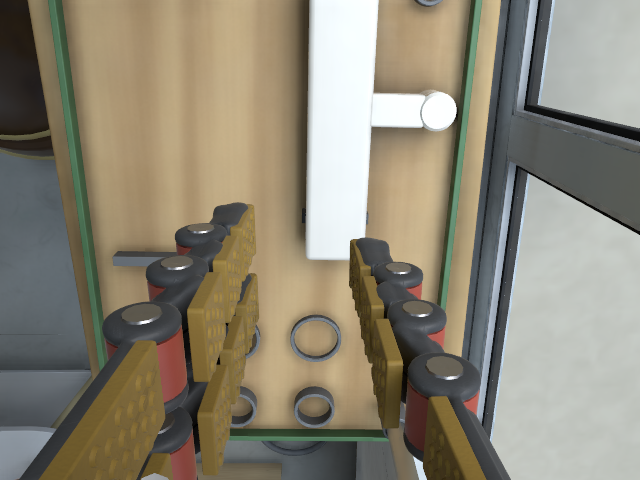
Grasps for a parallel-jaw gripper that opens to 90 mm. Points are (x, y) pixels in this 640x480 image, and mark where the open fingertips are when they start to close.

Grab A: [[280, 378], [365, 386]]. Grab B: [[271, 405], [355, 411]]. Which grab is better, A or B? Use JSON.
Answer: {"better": "B", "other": "slips"}

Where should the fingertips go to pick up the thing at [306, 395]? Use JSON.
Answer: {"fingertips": [[282, 405], [346, 403]]}

